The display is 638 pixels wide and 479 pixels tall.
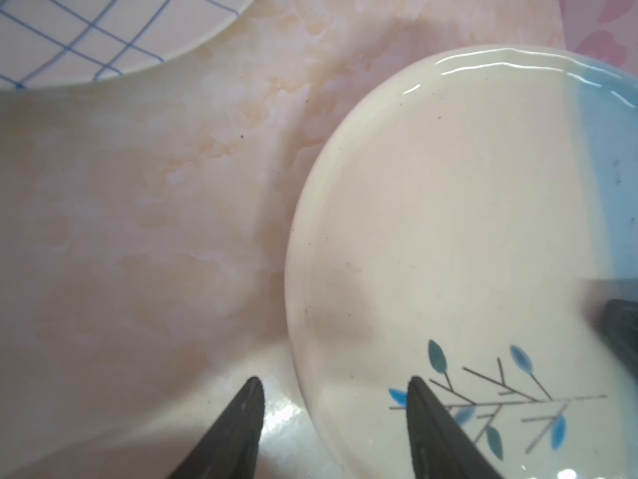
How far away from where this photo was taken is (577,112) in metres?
0.13

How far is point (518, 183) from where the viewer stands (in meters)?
0.12

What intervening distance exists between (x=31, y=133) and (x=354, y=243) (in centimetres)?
11.5

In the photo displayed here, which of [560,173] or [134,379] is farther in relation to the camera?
[560,173]

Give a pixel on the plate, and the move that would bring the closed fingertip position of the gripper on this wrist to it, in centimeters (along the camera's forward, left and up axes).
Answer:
[478, 208], offset (2.8, -7.1, 6.5)

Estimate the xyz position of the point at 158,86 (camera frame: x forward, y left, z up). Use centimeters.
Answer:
(10.9, 6.3, 5.6)

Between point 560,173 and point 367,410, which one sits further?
point 560,173

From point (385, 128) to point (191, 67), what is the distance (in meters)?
0.09

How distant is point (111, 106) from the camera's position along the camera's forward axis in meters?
0.10

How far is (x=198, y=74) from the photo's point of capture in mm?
116

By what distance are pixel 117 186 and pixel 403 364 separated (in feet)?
0.41

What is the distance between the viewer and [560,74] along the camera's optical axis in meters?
0.12

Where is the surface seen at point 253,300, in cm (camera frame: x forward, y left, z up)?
(12.3, 2.9, -2.6)

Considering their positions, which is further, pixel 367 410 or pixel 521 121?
pixel 521 121

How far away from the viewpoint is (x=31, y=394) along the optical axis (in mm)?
91

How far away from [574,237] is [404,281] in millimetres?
88

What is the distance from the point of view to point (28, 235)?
0.09 metres

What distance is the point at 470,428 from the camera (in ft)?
0.34
